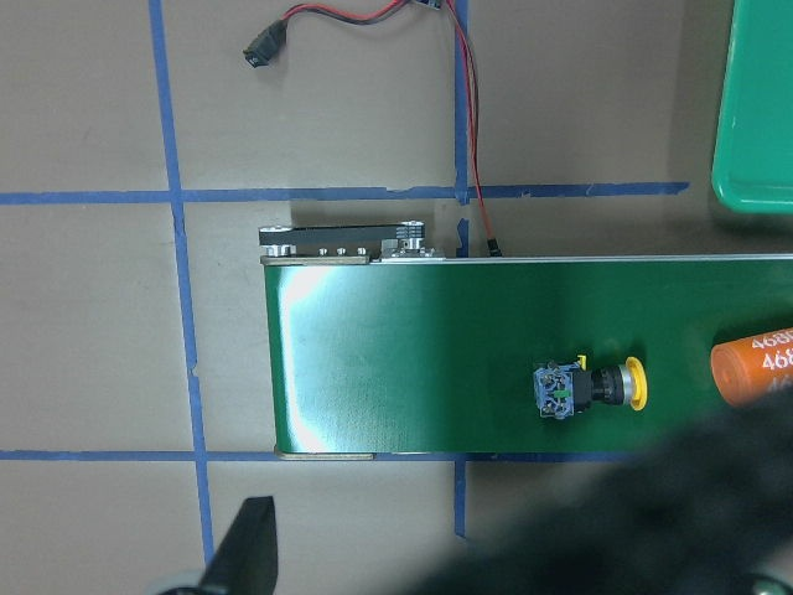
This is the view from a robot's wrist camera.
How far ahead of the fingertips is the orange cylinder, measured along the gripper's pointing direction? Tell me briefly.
Looks like 24.0 centimetres.
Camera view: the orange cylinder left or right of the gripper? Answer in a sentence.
That's right.
